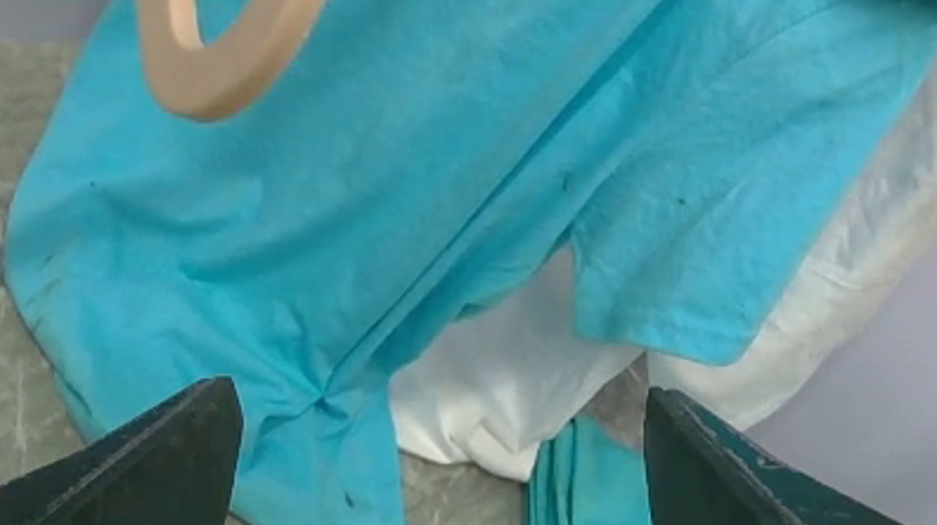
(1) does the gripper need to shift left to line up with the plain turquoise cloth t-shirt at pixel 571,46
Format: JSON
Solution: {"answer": false}
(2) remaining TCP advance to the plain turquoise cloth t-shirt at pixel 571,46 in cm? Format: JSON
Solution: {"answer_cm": 32.0}
